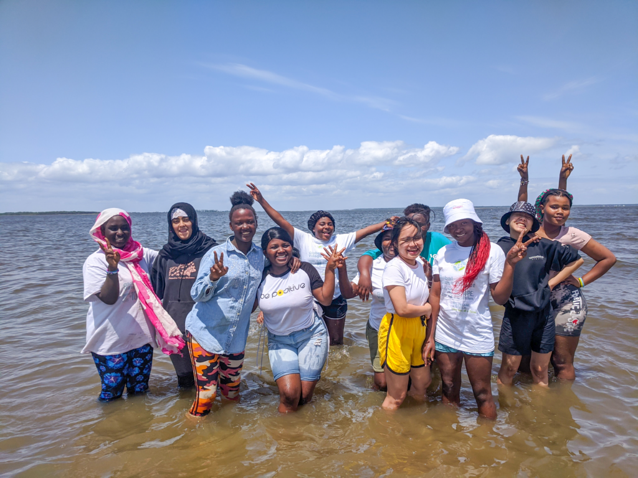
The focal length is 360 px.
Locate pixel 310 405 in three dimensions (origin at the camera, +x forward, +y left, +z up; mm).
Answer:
(4223, 100, -1981)

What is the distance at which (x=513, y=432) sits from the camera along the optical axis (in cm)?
362

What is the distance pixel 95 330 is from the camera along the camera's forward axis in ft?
12.1

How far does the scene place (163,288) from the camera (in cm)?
421

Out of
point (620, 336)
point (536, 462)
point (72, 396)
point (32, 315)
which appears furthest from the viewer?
point (32, 315)

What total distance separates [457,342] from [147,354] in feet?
11.3

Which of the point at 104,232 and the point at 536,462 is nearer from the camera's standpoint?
the point at 536,462

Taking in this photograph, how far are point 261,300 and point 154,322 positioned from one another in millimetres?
1157

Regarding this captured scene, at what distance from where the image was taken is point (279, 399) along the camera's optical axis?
4609 mm

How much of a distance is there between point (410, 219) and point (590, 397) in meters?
3.25

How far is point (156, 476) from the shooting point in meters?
3.13

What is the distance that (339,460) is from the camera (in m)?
3.29

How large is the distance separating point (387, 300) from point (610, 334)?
5.46 metres

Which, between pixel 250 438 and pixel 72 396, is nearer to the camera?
pixel 250 438

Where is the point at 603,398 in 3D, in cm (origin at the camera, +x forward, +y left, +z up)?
(432, -346, -195)

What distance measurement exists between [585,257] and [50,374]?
1653 cm

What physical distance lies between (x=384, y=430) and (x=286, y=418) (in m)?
1.08

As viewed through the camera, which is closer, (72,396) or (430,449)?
(430,449)

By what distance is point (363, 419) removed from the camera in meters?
3.96

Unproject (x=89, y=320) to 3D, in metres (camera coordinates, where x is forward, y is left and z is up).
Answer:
(3.76, 2.43, -0.87)

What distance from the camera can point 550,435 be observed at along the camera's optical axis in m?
3.60

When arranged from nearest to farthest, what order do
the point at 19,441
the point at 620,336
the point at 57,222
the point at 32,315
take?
the point at 19,441
the point at 620,336
the point at 32,315
the point at 57,222

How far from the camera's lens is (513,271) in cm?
321
